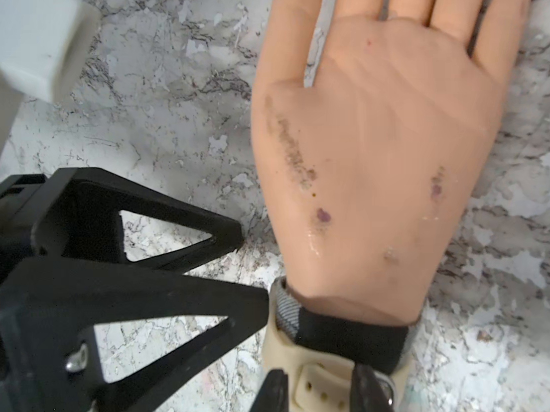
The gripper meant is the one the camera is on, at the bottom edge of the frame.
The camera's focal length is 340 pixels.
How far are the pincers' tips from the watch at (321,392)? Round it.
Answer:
1 centimeter
